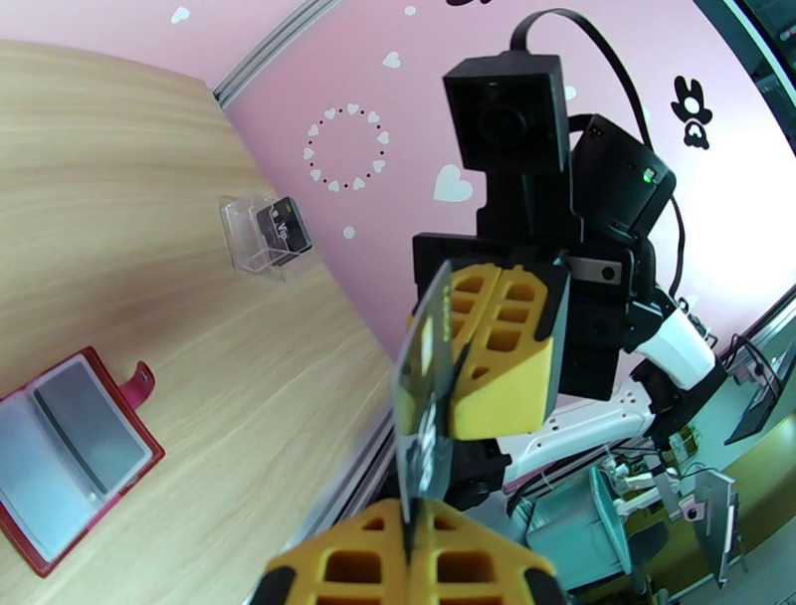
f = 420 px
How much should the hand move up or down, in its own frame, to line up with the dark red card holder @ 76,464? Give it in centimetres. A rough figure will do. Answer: Down 9 centimeters.
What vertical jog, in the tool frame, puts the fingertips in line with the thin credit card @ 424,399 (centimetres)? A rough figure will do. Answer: Up 2 centimeters.
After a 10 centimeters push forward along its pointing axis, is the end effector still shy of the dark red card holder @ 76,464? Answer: No.
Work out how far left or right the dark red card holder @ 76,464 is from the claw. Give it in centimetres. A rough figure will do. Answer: Left 21 centimeters.
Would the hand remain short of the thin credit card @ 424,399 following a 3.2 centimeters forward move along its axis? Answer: No.
